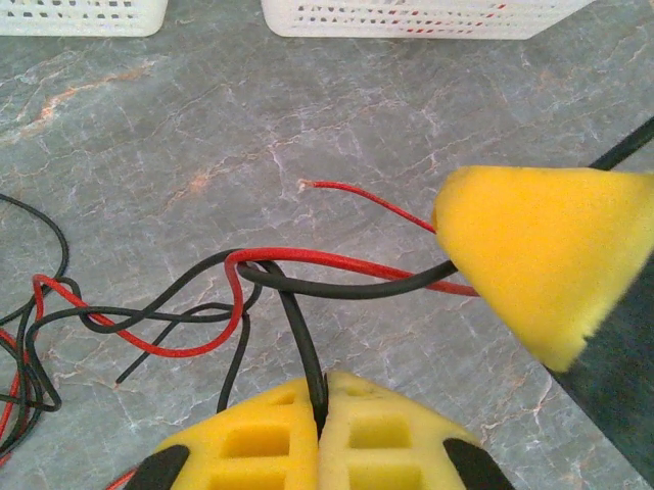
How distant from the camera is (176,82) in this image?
30.7cm

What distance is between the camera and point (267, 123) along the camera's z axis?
0.317 m

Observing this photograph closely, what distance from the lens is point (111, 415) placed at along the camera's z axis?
24.0 cm

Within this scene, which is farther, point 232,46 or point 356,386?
point 232,46

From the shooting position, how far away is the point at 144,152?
28.7 centimetres

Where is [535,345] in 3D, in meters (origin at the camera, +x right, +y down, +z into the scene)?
(0.035, 0.016, 0.065)

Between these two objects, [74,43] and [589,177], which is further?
[74,43]

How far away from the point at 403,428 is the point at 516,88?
416mm

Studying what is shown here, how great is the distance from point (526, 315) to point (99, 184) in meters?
0.284

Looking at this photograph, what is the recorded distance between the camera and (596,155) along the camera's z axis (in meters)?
0.398

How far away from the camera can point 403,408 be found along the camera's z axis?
73 millimetres

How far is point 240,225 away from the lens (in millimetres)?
291

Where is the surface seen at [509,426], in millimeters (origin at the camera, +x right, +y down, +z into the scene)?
(141, 136, 300)

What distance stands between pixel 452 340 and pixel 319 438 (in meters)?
0.265

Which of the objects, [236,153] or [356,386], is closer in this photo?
[356,386]

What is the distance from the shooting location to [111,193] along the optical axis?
0.899 feet

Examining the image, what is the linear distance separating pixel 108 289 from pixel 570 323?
0.867 ft
